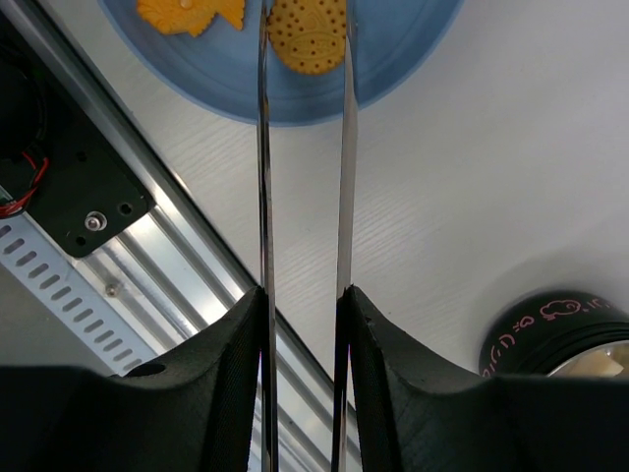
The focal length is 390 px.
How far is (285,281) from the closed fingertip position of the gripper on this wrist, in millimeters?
132

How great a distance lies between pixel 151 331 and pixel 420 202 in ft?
0.72

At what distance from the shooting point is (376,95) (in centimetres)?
20.8

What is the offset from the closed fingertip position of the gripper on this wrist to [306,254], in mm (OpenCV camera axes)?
(-2, -10, 122)

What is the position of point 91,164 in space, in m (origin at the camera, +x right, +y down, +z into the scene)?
(-0.137, -0.046, 0.236)

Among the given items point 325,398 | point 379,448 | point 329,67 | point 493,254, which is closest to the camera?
point 379,448

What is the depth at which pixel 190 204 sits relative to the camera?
262 mm

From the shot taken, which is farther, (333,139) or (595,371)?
(595,371)

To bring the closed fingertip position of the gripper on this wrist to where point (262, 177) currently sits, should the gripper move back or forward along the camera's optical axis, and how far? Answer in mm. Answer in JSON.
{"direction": "forward", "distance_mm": 97}

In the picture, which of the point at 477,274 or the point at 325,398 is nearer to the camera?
the point at 477,274

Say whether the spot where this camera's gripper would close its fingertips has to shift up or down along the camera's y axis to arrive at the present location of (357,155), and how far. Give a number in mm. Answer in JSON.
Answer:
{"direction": "up", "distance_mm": 73}

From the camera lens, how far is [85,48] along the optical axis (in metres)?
0.22

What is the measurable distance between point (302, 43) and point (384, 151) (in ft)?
0.27

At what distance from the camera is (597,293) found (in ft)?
0.94

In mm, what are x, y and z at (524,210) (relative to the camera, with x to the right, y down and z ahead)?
(144, -20, 262)

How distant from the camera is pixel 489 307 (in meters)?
0.29

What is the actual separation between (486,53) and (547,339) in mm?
181

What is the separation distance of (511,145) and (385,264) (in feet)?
0.37

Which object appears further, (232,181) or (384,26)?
(232,181)

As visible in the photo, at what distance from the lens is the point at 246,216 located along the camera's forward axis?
0.26 metres

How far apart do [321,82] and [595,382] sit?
21.5cm

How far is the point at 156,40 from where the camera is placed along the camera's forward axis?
206 mm

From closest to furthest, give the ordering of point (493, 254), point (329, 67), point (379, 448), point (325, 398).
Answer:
1. point (379, 448)
2. point (329, 67)
3. point (493, 254)
4. point (325, 398)

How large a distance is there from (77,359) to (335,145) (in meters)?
0.26

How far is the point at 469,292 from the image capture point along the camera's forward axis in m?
0.28

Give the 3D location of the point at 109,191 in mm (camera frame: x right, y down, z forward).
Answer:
(-130, -31, 242)

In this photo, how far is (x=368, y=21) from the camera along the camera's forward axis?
0.702 feet
